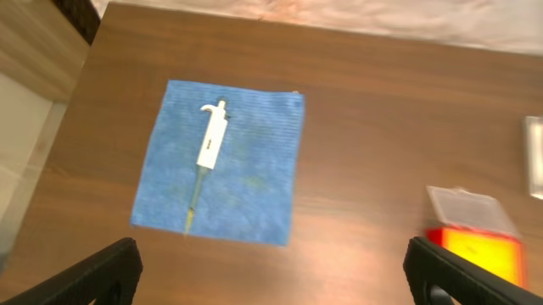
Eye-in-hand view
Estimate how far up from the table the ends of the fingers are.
16.5in
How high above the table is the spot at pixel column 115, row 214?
0.0in
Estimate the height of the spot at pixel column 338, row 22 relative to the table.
0.7in
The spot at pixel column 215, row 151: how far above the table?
0.7in
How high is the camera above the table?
20.6in
